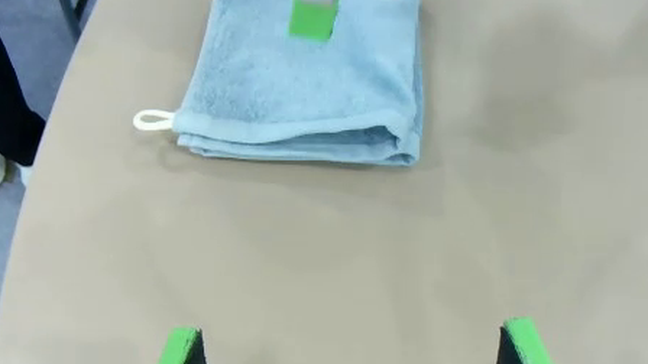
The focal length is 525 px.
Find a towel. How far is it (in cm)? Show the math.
Location: (298, 70)
Edge pixels: (198, 60), (420, 70)
Size in the image = √((420 − 198)² + (70 − 60)²) = 222 px
Actual size ≈ 17.7 cm
Distance from the camera = focal length × actual size ÷ size in the image = 525 × 17.7 ÷ 222 = 41.9 cm
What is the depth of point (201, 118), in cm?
37.7
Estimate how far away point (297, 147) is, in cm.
37.2
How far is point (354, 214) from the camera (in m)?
0.36
